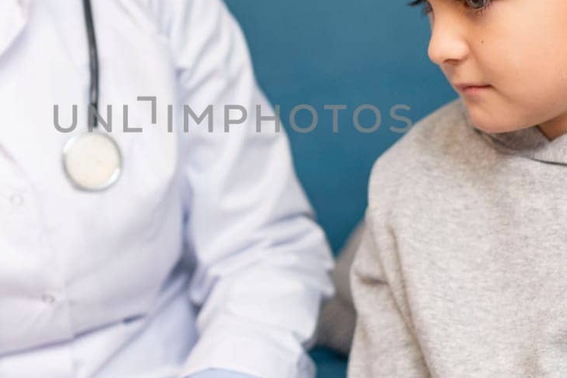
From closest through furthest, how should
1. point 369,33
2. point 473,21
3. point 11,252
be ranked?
1. point 473,21
2. point 11,252
3. point 369,33

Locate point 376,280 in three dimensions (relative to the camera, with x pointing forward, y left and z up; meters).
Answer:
(1.17, -0.09, -0.09)

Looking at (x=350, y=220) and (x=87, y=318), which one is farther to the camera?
(x=350, y=220)

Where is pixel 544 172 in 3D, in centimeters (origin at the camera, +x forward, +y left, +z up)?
(104, -23, 1)

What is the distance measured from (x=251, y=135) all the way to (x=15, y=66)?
0.92 feet

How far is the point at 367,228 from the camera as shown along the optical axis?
1.16m

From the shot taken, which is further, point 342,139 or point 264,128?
point 342,139

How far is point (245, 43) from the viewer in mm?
1588

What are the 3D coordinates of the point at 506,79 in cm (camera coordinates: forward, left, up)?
(96, -18, 9)

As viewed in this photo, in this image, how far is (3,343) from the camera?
1238 millimetres

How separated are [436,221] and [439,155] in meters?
0.07

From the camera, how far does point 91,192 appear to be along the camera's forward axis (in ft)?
4.01

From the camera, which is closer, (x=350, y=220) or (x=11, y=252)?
(x=11, y=252)

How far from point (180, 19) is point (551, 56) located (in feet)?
1.68

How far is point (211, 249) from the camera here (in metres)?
1.34

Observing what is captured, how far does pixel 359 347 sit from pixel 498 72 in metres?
0.35

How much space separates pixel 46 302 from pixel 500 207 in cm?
48

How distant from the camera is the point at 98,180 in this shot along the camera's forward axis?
1220 mm

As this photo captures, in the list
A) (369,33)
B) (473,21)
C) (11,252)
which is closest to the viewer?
(473,21)

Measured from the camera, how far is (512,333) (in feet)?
3.44

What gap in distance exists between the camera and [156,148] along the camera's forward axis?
4.18ft

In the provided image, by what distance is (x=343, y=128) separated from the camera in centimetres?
162

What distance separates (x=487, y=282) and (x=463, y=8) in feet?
0.84
